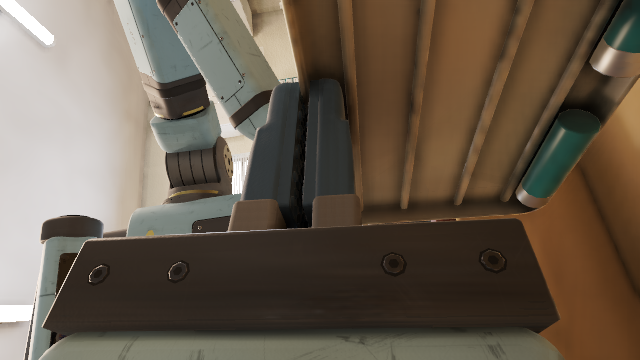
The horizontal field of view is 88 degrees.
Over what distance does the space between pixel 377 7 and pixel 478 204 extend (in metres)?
0.12

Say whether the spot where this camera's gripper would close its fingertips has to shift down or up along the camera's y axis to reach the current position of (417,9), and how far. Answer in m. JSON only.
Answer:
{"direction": "up", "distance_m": 0.028}

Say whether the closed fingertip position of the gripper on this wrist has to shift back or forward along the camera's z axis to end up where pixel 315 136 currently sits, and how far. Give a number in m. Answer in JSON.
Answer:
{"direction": "back", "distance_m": 0.033}

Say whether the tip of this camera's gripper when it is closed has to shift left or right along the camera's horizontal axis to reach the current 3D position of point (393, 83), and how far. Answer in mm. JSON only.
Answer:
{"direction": "right", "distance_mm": 29}

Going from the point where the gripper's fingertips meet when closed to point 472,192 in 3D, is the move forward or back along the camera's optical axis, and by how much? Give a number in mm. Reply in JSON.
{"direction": "forward", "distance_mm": 44}

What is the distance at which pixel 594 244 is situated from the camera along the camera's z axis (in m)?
0.21

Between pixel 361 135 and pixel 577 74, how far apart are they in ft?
0.25

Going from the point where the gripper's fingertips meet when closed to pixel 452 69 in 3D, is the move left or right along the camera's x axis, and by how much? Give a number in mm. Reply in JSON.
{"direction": "right", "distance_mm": 49}

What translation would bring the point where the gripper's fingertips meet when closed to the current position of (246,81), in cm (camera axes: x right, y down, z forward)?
(-8.4, -9.3, 26.2)

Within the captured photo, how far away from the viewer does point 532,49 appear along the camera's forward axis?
0.360 ft

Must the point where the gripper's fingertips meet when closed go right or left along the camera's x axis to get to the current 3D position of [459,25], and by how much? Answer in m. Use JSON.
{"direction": "right", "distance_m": 0.046}

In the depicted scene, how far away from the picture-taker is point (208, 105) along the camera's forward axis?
598 mm

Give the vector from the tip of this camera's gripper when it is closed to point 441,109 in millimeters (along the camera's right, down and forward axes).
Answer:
(50, -5, 0)

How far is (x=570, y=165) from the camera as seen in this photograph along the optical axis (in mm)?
132

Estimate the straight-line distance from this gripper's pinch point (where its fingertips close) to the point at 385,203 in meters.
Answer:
0.07

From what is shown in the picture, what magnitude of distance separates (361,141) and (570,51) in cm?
7.8

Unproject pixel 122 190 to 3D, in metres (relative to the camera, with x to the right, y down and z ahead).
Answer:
(-1.568, 0.083, 2.626)

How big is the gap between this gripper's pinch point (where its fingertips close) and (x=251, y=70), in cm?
29.8

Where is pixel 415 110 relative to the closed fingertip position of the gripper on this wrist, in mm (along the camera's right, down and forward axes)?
(39, -3, -4)

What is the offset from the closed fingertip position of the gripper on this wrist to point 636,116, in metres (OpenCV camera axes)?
(0.181, -0.013, 0.057)
